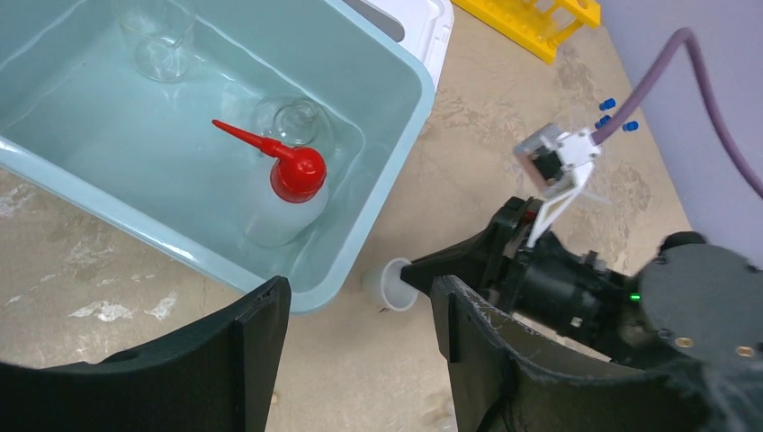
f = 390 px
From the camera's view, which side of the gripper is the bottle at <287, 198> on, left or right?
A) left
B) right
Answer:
A
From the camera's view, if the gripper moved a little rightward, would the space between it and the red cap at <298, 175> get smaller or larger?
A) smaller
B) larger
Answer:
B
